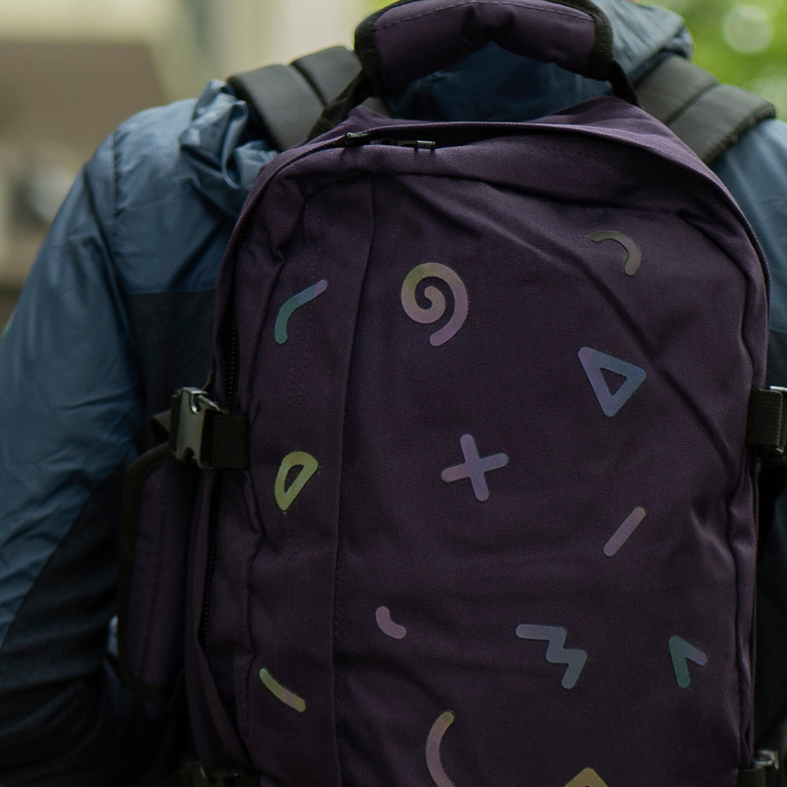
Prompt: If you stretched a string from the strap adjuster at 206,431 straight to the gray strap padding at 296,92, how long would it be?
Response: 20 cm.

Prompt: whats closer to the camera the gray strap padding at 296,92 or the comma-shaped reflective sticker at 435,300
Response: The comma-shaped reflective sticker.

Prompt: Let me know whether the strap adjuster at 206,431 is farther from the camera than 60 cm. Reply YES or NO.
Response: YES.

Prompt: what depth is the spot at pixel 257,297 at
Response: 72 cm.

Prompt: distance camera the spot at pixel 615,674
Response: 69 cm.

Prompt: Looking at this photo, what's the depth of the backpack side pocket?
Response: 78 cm.

